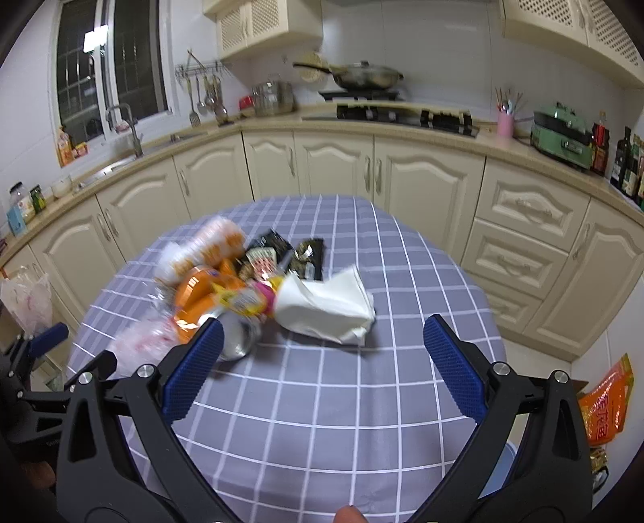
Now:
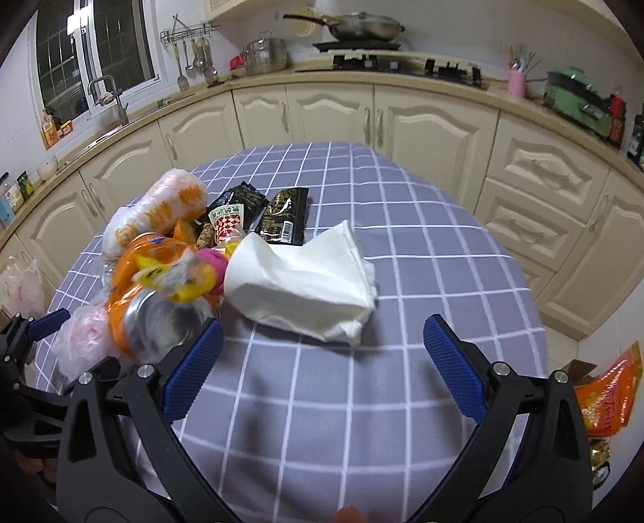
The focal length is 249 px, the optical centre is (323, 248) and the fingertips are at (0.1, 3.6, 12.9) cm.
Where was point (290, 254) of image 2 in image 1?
[316, 287]
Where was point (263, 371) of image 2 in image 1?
[297, 367]
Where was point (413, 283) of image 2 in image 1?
[401, 307]
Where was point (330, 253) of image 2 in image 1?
[344, 286]
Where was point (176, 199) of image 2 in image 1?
[224, 243]
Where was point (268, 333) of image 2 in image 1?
[300, 340]
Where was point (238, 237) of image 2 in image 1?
[276, 274]
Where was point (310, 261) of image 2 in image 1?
[330, 291]
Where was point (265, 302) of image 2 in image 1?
[302, 318]
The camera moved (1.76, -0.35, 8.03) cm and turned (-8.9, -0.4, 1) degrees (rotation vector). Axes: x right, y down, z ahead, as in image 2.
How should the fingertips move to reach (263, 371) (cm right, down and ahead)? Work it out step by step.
In image 1: (297, 367)
Lens distortion: large, but it has little effect on this depth
Without the rotation = (297, 367) rotated by (8.9, 0.4, -1) degrees = (302, 323)
Parallax in y = 323 - 371 = -48 px
Pixels from centre = 323 - 248 = 75 px
Depth = (focal length * move down - pixels from centre * move ahead) / parallax = (249 * (-0.35) - 75 * 8.03) / (-48) = (-87.15 - 602.25) / (-48) = -689.4 / (-48) = 14.4 cm
Right of the camera: about -4.0 cm
Down from the camera: about 8.0 cm
From the fingertips = (right, down, depth) - fingertips = (-4.0, 8.0, 14.4) - (0.1, 3.6, 12.9) = (-4.1, 4.4, 1.5) cm
Between the fingers? no
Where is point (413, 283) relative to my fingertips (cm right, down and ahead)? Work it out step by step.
In image 1: (401, 307)
Lens distortion: too large to triangulate
Depth by eye: about 17.6 cm
Right of the camera: about 6.7 cm
Down from the camera: about 2.6 cm
From the fingertips = (right, down, depth) - fingertips = (6.7, 2.6, 17.6) - (0.1, 3.6, 12.9) = (6.6, -1.0, 4.7) cm
Between the fingers? no
